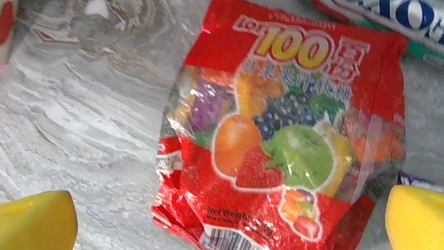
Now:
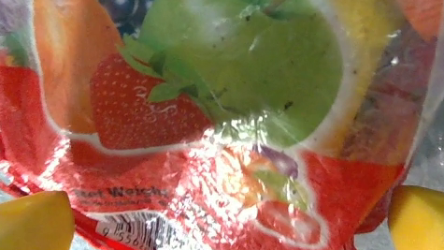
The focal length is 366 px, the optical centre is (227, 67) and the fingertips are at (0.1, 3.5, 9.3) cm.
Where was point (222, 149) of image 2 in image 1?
[285, 191]
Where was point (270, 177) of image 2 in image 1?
[303, 204]
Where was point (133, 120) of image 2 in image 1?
[254, 173]
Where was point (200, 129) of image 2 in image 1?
[278, 182]
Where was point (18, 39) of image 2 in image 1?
[206, 135]
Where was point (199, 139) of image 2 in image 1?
[276, 186]
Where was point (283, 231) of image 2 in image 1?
[303, 232]
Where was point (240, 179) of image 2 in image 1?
[290, 205]
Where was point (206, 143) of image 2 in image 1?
[279, 188]
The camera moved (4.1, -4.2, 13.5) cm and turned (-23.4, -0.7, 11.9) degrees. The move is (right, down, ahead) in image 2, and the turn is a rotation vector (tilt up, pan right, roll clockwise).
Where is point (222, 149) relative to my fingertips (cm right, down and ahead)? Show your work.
Same point in image 1: (285, 191)
Lens distortion: small
With the camera's turn undone = (285, 191) rotated by (23.4, 0.7, -11.9) degrees = (295, 24)
Disparity in y = 24 − 149 = -125 px
Pixels from centre = 24 − 67 = -43 px
Depth = (focal length × move down − pixels from centre × move ahead) ÷ disparity = (366 × (-4.2) − (-43) × 13.5) ÷ (-125) = (-1537.2 − (-580.5)) ÷ (-125) = -956.7 ÷ (-125) = 7.7 cm
Right of the camera = (x − centre x) × depth ÷ focal length = (222 − 227) × 7.7 ÷ 366 = -0.1 cm
Down from the camera = (y − centre y) × depth ÷ focal length = (149 − 67) × 7.7 ÷ 366 = 1.7 cm
Offset = (right, down, depth) − fingertips = (-0.1, 1.7, 7.7) − (0.1, 3.5, 9.3) = (-0.2, -1.8, -1.6) cm
Between the fingers? no
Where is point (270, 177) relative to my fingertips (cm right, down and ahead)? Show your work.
Same point in image 1: (303, 204)
Lens distortion: small
With the camera's turn undone = (303, 204) rotated by (23.4, 0.7, -11.9) degrees = (314, 32)
Disparity in y = 32 − 177 = -145 px
Pixels from centre = 32 − 67 = -35 px
Depth = (focal length × move down − pixels from centre × move ahead) ÷ disparity = (366 × (-4.2) − (-35) × 13.5) ÷ (-145) = (-1537.2 − (-472.5)) ÷ (-145) = -1064.7 ÷ (-145) = 7.3 cm
Right of the camera = (x − centre x) × depth ÷ focal length = (270 − 227) × 7.3 ÷ 366 = 0.9 cm
Down from the camera = (y − centre y) × depth ÷ focal length = (177 − 67) × 7.3 ÷ 366 = 2.2 cm
Offset = (right, down, depth) − fingertips = (0.9, 2.2, 7.3) − (0.1, 3.5, 9.3) = (0.8, -1.3, -2.0) cm
Between the fingers? no
